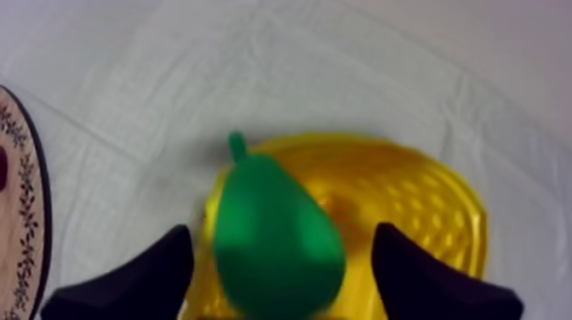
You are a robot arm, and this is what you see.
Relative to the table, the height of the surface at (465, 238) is 81 millimetres.
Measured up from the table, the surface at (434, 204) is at 63 millimetres.
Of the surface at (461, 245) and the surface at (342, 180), the surface at (461, 245) is higher.
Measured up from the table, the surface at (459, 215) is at 79 millimetres.
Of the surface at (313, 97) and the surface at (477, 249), the surface at (313, 97) is lower.
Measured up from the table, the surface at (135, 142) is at 0 millimetres.
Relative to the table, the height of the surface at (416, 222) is 38 millimetres.
